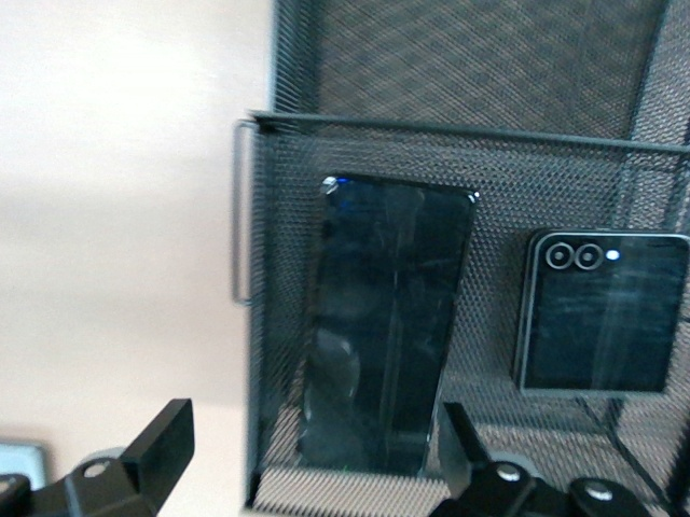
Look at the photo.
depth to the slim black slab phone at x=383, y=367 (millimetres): 213
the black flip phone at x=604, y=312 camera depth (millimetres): 198
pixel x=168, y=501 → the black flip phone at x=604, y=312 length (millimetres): 415
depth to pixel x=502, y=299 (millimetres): 223
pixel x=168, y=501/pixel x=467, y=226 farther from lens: pixel x=168, y=501
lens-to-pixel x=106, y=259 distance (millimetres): 346
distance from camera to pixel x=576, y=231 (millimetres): 191
